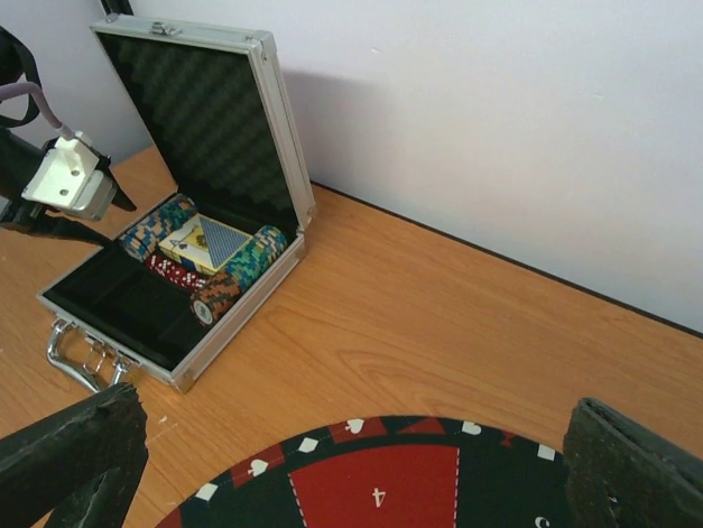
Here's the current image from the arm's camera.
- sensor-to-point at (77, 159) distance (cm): 38
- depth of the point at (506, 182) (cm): 45
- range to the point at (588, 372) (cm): 39
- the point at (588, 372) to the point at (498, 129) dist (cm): 24
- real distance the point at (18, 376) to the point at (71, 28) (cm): 50
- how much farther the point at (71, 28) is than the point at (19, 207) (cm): 23
